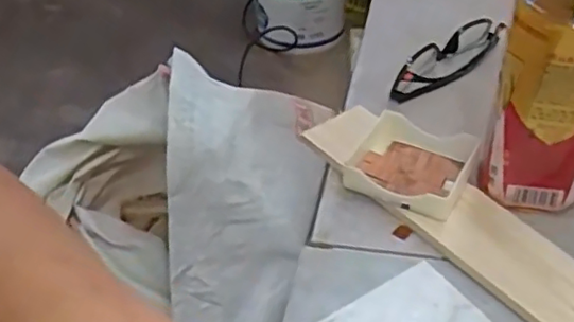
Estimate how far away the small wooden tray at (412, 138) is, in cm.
45.4
